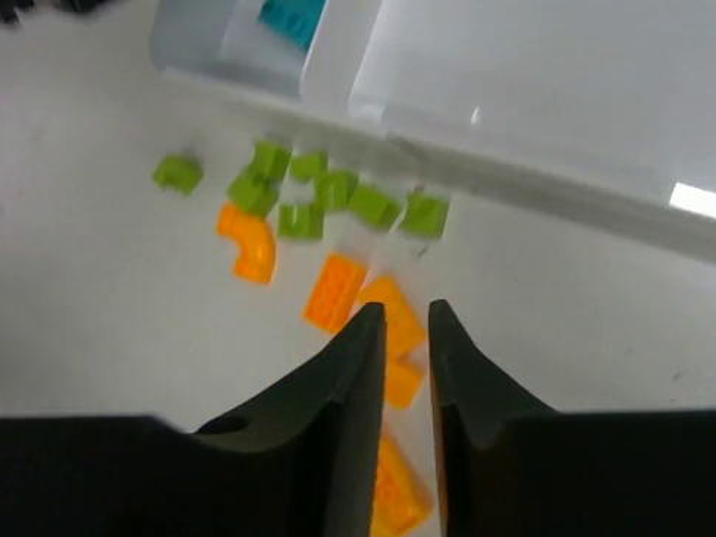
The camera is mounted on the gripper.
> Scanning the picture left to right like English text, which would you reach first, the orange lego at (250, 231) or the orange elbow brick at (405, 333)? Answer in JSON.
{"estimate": "the orange lego"}
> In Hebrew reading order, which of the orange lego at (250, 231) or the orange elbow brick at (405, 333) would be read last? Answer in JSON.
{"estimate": "the orange lego"}
